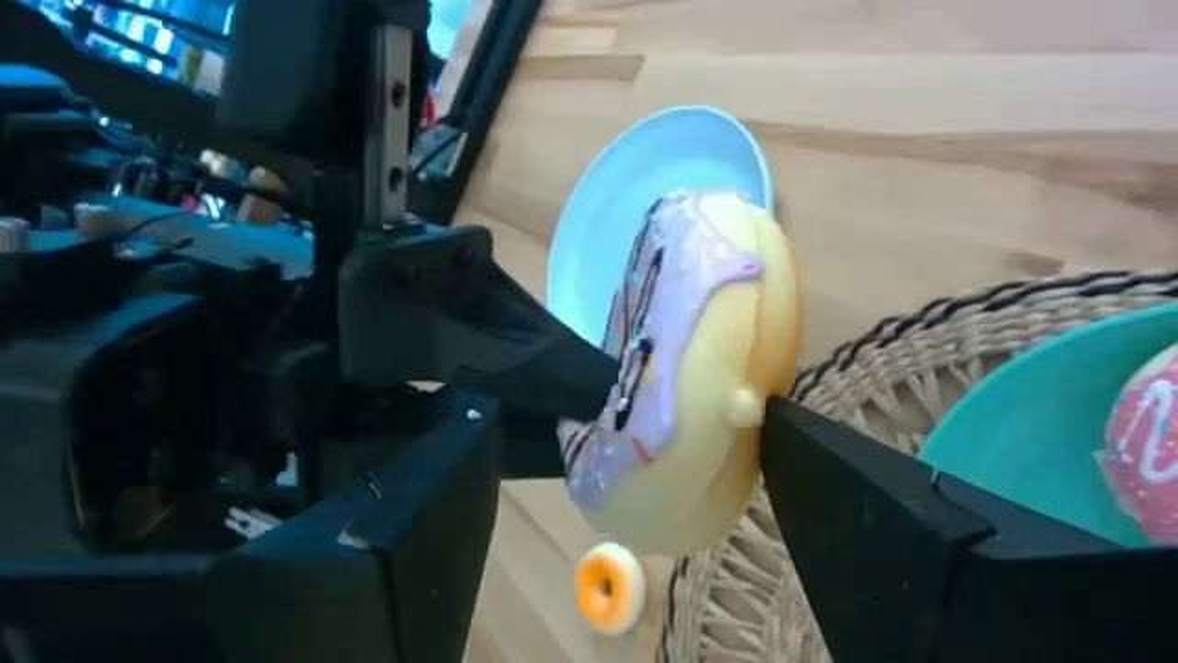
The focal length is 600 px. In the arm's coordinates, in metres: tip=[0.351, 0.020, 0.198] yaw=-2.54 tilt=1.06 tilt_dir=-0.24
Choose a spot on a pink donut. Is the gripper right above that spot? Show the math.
Pink donut: at (1138, 457)
Where the gripper would land: (1003, 492)
Offset right in the picture ≈ 0.047 m
Offset up in the picture ≈ 0.005 m
Picture right, in the arm's axes = (cos(yaw), sin(yaw)) = (cos(-2.54), sin(-2.54)) = (-0.824, -0.566)
Picture up, in the arm's axes = (-sin(yaw), cos(yaw)) = (0.566, -0.824)
Move = offset right * picture right + offset up * picture up = 0.047 * (-0.824, -0.566) + 0.005 * (0.566, -0.824) = (-0.036, -0.031) m
Goal = tip + move = (0.351, 0.020) + (-0.036, -0.031) = (0.315, -0.011) m
Length of the move = sqrt((-0.036)^2 + (-0.031)^2) = 0.048 m
Lined up (within 0.02 m)? 0.048 >= 0.02, so no
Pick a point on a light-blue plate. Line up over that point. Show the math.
Light-blue plate: at (689, 148)
Where the gripper would land: (1003, 492)
Offset right in the picture ≈ -0.131 m
Offset up in the picture ≈ 0.227 m
Picture right, in the arm's axes = (cos(yaw), sin(yaw)) = (cos(-2.54), sin(-2.54)) = (-0.824, -0.566)
Picture up, in the arm's axes = (-sin(yaw), cos(yaw)) = (0.566, -0.824)
Move = offset right * picture right + offset up * picture up = -0.131 * (-0.824, -0.566) + 0.227 * (0.566, -0.824) = (0.236, -0.113) m
Goal = tip + move = (0.351, 0.020) + (0.236, -0.113) = (0.587, -0.093) m
Length of the move = sqrt(0.236^2 + (-0.113)^2) = 0.262 m
Lined up before moving (within 0.02 m)? 0.262 >= 0.02, so no
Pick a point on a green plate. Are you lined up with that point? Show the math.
Green plate: at (1016, 439)
Where the gripper would land: (1003, 492)
Offset right in the picture ≈ 0.014 m
Offset up in the picture ≈ 0.016 m
Picture right, in the arm's axes = (cos(yaw), sin(yaw)) = (cos(-2.54), sin(-2.54)) = (-0.824, -0.566)
Picture up, in the arm's axes = (-sin(yaw), cos(yaw)) = (0.566, -0.824)
Move = offset right * picture right + offset up * picture up = 0.014 * (-0.824, -0.566) + 0.016 * (0.566, -0.824) = (-0.002, -0.021) m
Goal = tip + move = (0.351, 0.020) + (-0.002, -0.021) = (0.349, -0.001) m
Length of the move = sqrt((-0.002)^2 + (-0.021)^2) = 0.021 m
Lined up (within 0.02 m)? 0.021 >= 0.02, so no
